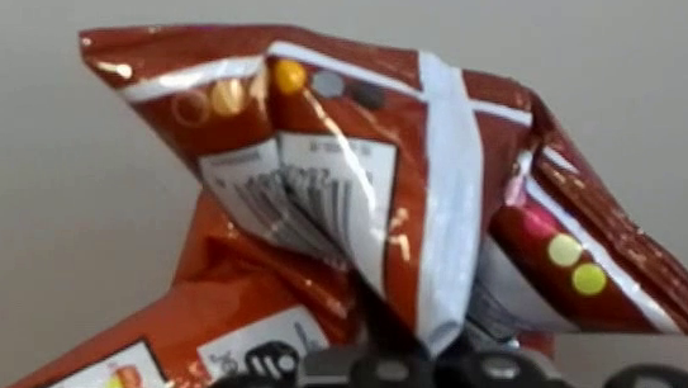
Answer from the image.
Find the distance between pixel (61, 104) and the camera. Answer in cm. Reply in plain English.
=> Pixel (61, 104) is at a depth of 20.6 cm.
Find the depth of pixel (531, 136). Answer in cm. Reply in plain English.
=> Pixel (531, 136) is at a depth of 15.6 cm.
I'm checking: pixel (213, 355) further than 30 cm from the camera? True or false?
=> False
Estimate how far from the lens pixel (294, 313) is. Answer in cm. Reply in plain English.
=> Looking through the camera, pixel (294, 313) is about 15.5 cm away.
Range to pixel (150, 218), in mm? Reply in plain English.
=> Pixel (150, 218) lies at roughly 217 mm from the camera.
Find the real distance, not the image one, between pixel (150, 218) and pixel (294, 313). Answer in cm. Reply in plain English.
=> Pixel (150, 218) and pixel (294, 313) sit about 7.4 cm from each other.
